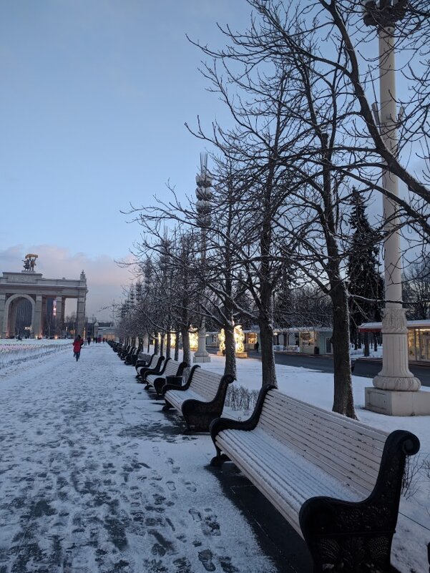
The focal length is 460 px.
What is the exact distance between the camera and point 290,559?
335 cm

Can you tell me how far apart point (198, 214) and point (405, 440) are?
4.68 m

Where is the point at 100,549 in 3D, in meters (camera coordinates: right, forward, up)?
(-0.86, 3.44, -1.97)

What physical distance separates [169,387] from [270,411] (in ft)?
16.1

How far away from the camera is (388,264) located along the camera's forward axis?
9961mm

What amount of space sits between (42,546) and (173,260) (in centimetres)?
792

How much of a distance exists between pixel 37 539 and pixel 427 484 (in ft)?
12.9

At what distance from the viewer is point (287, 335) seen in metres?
65.0

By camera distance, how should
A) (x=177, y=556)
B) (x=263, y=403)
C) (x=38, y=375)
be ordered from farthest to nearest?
(x=38, y=375), (x=263, y=403), (x=177, y=556)

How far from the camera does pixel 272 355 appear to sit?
34.5 feet

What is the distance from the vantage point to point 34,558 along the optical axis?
330cm

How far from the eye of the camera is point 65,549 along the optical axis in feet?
11.3

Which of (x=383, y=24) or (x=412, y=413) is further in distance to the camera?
(x=412, y=413)

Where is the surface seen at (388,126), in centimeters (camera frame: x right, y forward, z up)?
(157, 416, 145)

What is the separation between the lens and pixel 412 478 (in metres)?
5.12

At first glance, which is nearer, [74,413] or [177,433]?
[177,433]

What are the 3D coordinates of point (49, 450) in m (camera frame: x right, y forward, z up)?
(-2.26, 6.27, -2.24)

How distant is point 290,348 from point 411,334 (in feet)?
85.2

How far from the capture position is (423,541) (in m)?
3.53

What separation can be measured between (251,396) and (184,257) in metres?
4.00

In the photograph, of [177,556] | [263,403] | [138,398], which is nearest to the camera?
[177,556]

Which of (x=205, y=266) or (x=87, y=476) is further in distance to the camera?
(x=205, y=266)

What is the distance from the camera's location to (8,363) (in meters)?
22.7
